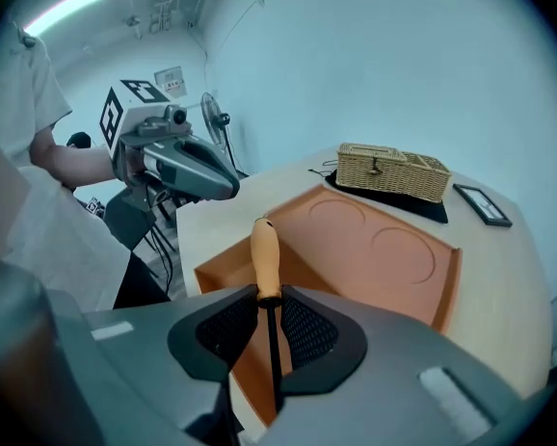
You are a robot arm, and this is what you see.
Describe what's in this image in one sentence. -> A gripper holds a tool with an orange handle and dark shaft over an open orange box on a pale table, with a wicker basket behind it and a person with a second gripper device on the left.
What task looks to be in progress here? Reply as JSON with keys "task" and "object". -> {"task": "moving a tool into or out of an open box", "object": "orange-handled tool"}
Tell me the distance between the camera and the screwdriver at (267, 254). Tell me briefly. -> The screwdriver at (267, 254) is at a depth of 128 millimeters.
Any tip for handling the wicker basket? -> Grip gently, don't crush the weave.
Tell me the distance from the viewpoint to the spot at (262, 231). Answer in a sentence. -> The image puts the spot at (262, 231) at a depth of 137 millimeters.
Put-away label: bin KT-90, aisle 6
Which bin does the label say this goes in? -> KT-90
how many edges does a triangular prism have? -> A triangular prism has nine edges.
